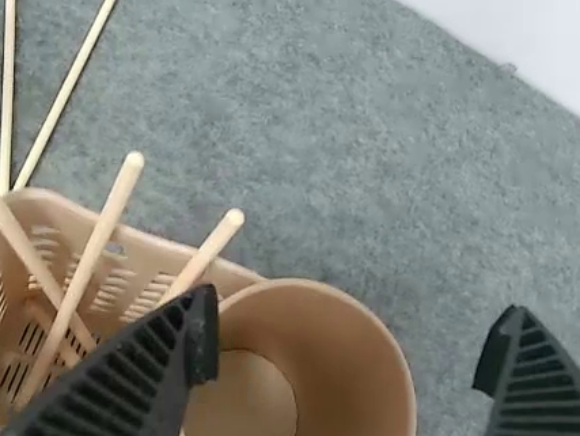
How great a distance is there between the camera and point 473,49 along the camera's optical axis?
0.52m

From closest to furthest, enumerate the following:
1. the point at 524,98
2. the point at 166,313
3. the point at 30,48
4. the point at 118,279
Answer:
1. the point at 166,313
2. the point at 118,279
3. the point at 30,48
4. the point at 524,98

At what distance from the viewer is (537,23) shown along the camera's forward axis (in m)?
0.48

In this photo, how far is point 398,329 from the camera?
0.41 meters

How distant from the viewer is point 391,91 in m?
0.47

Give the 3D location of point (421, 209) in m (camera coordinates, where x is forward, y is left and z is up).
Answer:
(0.449, -0.094, 0.006)

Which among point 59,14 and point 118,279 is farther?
point 59,14

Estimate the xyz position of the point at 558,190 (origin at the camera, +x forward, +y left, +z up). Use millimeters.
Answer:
(504, -211, 22)

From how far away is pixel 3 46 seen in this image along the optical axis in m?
0.37

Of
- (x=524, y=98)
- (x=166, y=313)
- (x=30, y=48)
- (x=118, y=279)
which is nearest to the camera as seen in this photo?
(x=166, y=313)

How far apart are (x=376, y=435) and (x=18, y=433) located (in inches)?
5.58

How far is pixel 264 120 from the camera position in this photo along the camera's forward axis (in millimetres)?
420

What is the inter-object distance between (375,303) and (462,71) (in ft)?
0.70

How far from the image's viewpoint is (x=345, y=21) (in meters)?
0.48

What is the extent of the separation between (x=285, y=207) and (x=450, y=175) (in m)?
0.14

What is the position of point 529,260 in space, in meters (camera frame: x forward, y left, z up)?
(0.472, -0.176, -0.031)

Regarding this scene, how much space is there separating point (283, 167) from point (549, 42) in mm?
237

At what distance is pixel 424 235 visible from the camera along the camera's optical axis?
1.453 ft

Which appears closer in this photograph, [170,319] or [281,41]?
[170,319]

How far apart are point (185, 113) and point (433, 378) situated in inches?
9.32

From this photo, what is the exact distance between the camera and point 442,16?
0.50 metres

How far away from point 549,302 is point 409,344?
12.5cm

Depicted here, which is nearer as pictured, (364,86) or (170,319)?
(170,319)
